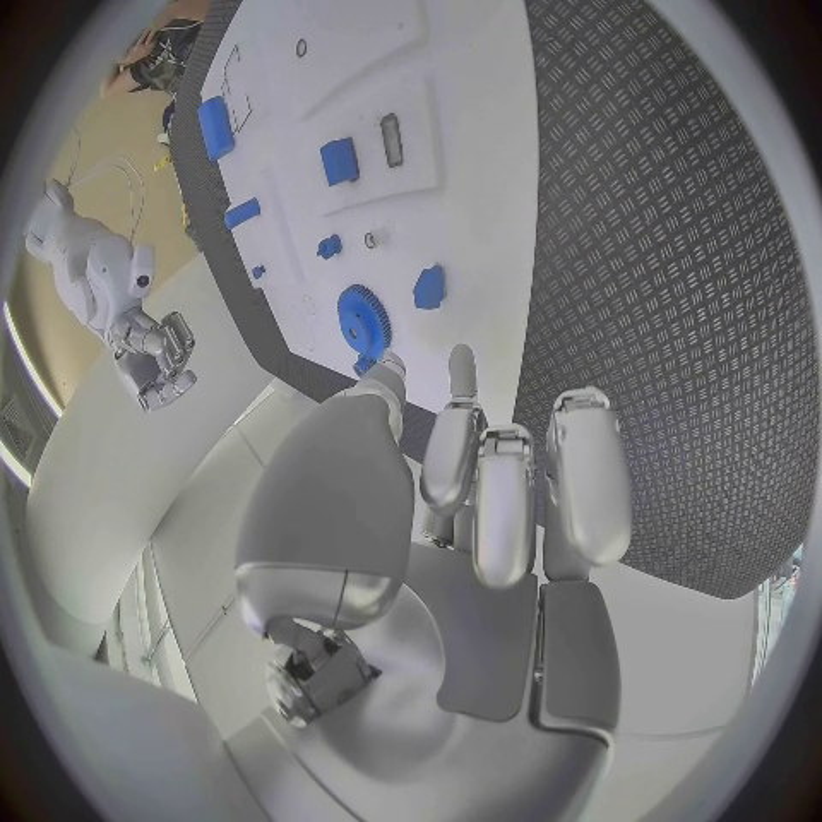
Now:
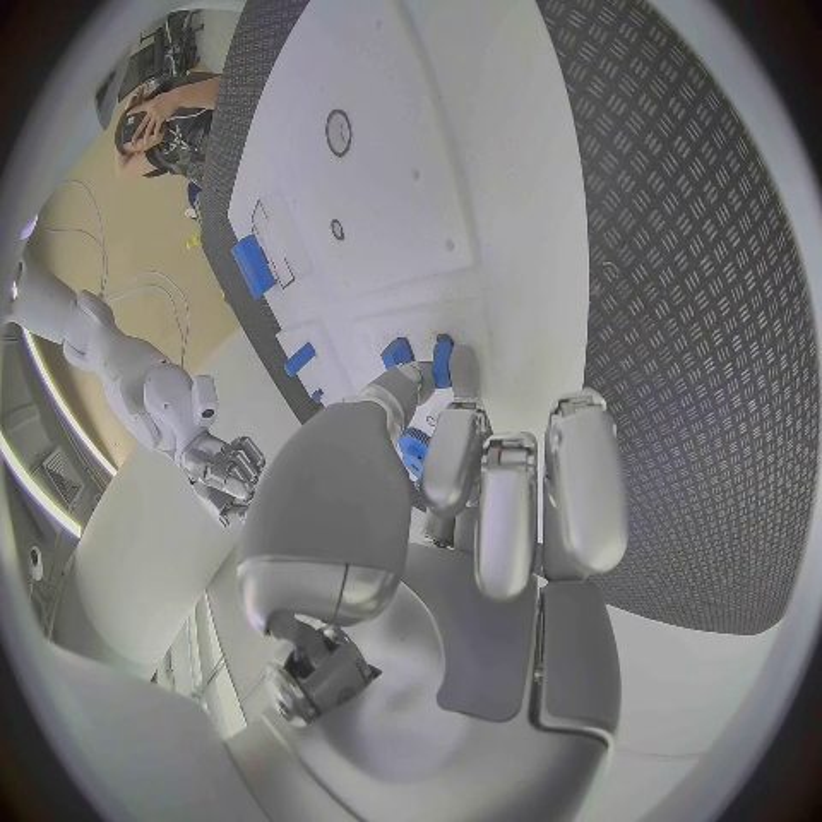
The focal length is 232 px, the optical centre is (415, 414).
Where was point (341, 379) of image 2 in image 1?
[284, 241]
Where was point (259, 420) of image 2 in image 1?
[210, 357]
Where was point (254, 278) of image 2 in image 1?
[213, 137]
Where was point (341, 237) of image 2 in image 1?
[304, 57]
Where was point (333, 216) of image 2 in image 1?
[300, 37]
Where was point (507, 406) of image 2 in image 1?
[453, 202]
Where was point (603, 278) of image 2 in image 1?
[548, 56]
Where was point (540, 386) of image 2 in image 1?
[489, 165]
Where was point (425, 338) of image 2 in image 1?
[370, 134]
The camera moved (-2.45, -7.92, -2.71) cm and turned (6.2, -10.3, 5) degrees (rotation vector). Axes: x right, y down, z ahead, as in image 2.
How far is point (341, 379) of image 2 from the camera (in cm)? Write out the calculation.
Same point in image 1: (284, 241)
Lens distortion: too large to triangulate
Depth ≈ 26.2 cm
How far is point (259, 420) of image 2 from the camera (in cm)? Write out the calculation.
Same point in image 1: (210, 357)
Lens distortion: too large to triangulate
Depth ≈ 132.8 cm
